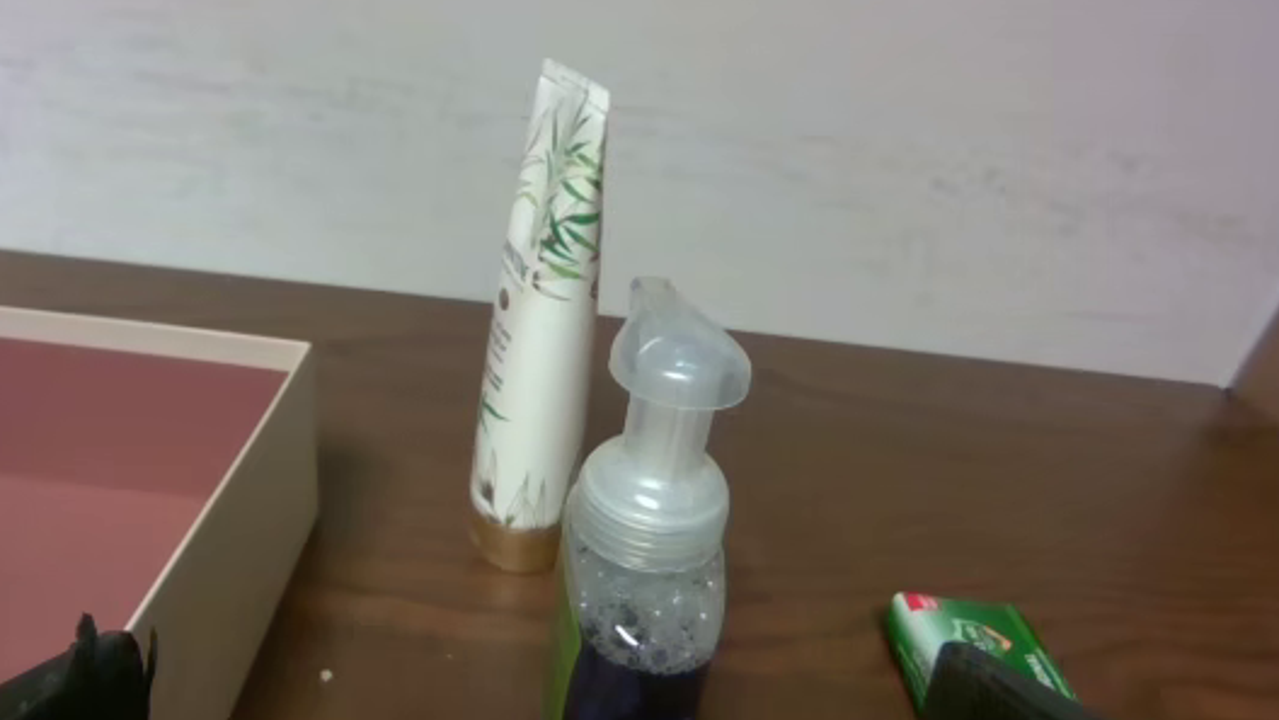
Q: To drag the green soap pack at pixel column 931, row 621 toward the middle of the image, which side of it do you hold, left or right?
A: left
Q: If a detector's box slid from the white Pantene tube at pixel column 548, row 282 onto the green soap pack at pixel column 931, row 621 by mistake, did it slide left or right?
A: right
